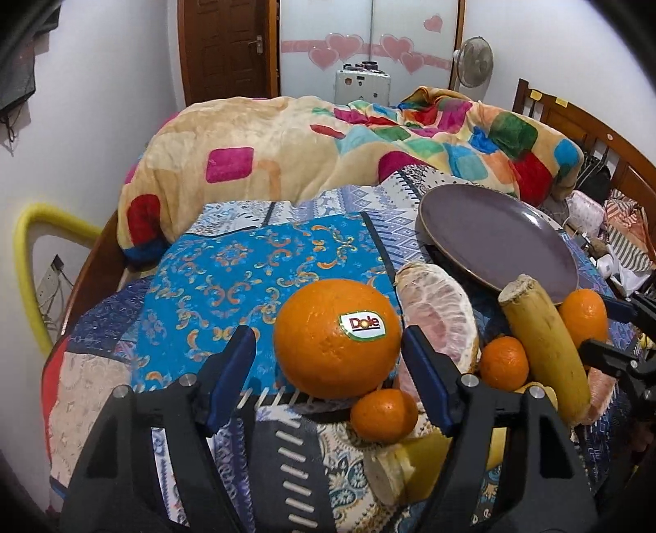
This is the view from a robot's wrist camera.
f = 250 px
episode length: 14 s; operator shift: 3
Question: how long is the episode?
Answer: 14 s

Question: What's the straight distance from the colourful blanket at pixel [328, 143] over to the stickered orange at pixel [336, 338] (metres)? Tell me briefly.
Answer: Roughly 0.443 metres.

Question: Can you estimate how far the peeled pomelo wedge at pixel [438, 315] is from the patterned bedspread at pixel [254, 266] (metres)? Answer in a sentence.
Answer: My estimate is 0.145 metres.

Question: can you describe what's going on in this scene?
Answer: it's a bedroom with a wooden bed covered in brightly patterned fabrics and a rumpled blanket. fruit and a dark round plate are laid out on the bed in front of black gripper jaws. behind the bed there's a brown door, a white wardrobe and a fan.

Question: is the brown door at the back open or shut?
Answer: shut

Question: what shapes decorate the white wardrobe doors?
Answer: pink hearts

